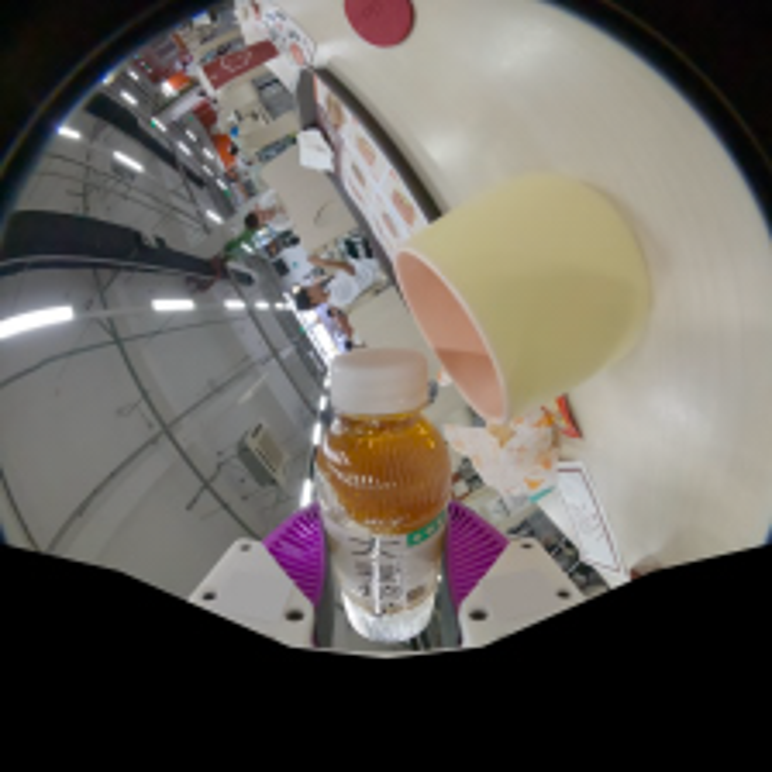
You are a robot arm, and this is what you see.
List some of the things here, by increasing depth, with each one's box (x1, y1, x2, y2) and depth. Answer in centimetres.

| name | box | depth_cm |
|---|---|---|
| yellow cup | [396, 176, 651, 424] | 7.8 |
| orange and white wrapper | [445, 410, 558, 500] | 26.4 |
| black framed menu board | [296, 69, 441, 262] | 29.5 |

